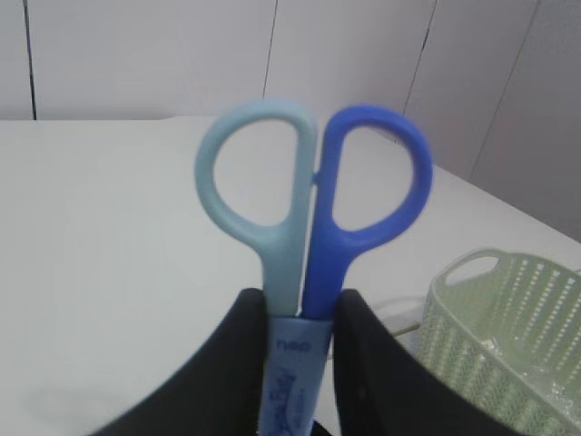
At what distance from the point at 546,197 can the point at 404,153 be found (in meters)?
0.541

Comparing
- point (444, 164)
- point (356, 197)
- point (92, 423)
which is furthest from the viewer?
point (444, 164)

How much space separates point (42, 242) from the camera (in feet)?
1.415

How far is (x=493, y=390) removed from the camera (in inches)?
10.25

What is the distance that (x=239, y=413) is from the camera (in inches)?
2.86

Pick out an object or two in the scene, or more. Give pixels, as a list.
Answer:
- scissors (309, 209)

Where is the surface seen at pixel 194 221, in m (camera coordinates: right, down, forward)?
(-0.110, 0.021, 0.512)

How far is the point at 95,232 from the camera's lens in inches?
18.18

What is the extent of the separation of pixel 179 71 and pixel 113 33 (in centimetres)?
12.3

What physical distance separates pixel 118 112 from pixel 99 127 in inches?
2.90

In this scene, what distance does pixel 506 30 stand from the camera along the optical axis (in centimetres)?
113.4

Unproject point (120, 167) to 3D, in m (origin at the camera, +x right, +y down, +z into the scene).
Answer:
(-0.229, -0.048, 0.603)

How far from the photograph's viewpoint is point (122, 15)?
2.338 feet

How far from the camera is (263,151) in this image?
747mm

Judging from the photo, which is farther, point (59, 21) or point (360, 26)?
point (360, 26)

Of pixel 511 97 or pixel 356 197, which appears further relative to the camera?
pixel 511 97

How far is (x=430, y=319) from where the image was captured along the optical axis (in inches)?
11.89

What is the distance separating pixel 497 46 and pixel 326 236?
1.233 metres
